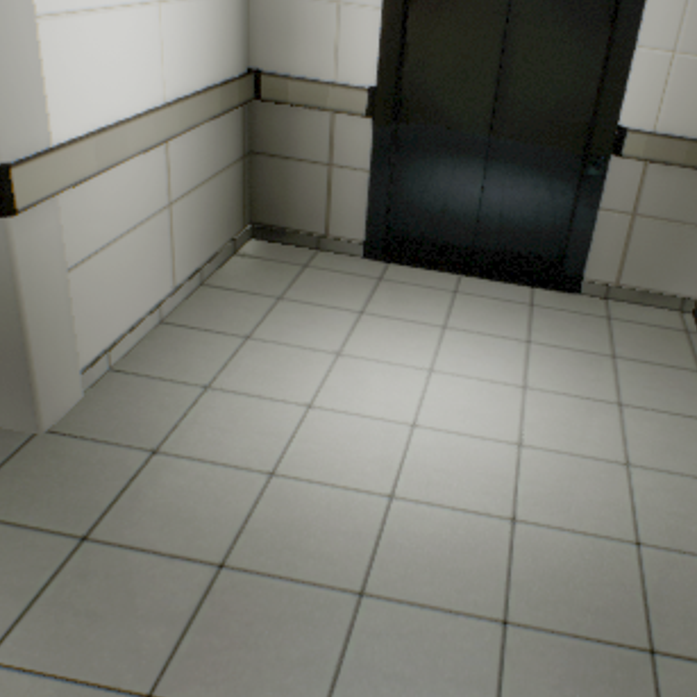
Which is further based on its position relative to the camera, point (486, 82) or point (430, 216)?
point (430, 216)

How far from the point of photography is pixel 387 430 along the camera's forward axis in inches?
133

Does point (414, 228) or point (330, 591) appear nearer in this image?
point (330, 591)

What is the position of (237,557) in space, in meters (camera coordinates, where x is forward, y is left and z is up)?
(2.71, 0.37, -0.73)

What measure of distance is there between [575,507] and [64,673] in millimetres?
1894

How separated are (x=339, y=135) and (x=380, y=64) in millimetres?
535

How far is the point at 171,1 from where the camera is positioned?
3568mm

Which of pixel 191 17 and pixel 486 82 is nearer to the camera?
pixel 191 17

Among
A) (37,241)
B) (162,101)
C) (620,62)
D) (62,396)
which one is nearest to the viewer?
(37,241)

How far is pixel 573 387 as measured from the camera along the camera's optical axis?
12.3 feet

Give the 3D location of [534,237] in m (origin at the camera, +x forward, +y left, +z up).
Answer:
(4.76, -1.28, 0.76)

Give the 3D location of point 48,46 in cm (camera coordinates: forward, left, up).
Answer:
(282, 108, 113)

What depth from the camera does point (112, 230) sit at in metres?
3.50

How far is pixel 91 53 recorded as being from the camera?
307cm

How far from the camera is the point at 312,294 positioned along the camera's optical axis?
4.52 metres

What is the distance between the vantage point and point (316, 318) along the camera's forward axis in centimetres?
425

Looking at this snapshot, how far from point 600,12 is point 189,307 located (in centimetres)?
293

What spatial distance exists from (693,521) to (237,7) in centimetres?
369

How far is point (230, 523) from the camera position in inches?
112

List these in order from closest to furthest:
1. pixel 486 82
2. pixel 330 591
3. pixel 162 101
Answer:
pixel 330 591, pixel 162 101, pixel 486 82

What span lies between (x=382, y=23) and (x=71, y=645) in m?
3.52

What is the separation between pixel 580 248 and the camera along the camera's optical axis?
180 inches

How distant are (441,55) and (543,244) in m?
1.40
